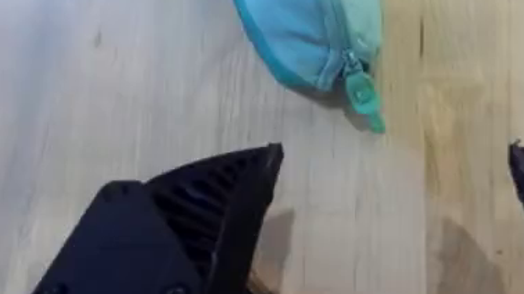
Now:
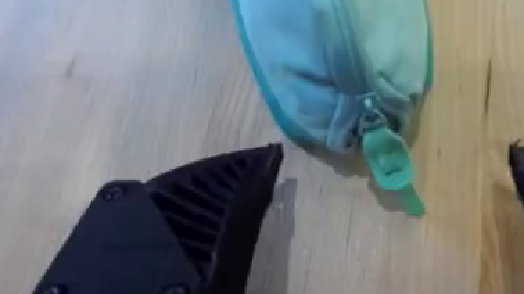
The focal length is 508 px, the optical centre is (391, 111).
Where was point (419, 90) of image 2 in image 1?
[380, 44]
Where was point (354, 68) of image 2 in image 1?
[342, 33]
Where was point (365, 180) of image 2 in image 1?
[342, 110]
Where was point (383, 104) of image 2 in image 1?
[360, 56]
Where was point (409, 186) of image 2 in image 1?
[374, 110]
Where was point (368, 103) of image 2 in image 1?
[351, 55]
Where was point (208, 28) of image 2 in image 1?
[205, 2]
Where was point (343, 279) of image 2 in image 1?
[333, 179]
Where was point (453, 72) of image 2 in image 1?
[396, 28]
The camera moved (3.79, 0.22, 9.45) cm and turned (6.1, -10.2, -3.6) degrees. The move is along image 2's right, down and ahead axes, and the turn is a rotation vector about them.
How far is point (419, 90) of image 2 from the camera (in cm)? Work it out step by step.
Match in image 1: (380, 44)
Lens distortion: small
Without the rotation = (380, 44) rotated by (-6.1, 10.2, 3.6) degrees = (473, 100)
Parallax in x = 473 - 419 = 54 px
Pixels from centre = 473 - 391 = 82 px
Depth = (focal length · move right - pixels from centre · move ahead) / parallax = (508 · 3.79 - 82 · 9.45) / 54 = (1925.32 - 774.9) / 54 = 1150.42 / 54 = 21.3 cm
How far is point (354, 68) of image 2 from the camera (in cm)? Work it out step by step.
Match in image 1: (342, 33)
Lens distortion: small
Without the rotation = (342, 33) rotated by (-6.1, 10.2, 3.6) degrees = (436, 88)
Parallax in x = 436 - 354 = 82 px
Pixels from centre = 436 - 391 = 45 px
Depth = (focal length · move right - pixels from centre · move ahead) / parallax = (508 · 3.79 - 45 · 9.45) / 82 = (1925.32 - 425.25) / 82 = 1500.07 / 82 = 18.3 cm
